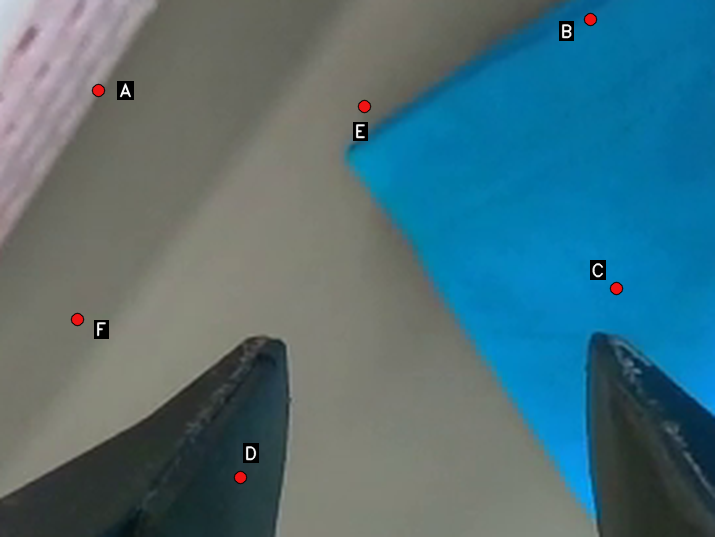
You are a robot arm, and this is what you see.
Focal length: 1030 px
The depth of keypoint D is 118 mm.
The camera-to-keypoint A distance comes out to 197 mm.
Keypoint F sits 219 mm from the camera.
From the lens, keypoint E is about 179 mm away.
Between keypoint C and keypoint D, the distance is 82 mm.
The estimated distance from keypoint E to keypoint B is 42 mm.
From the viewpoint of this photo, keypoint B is 160 mm away.
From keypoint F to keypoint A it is 50 mm.
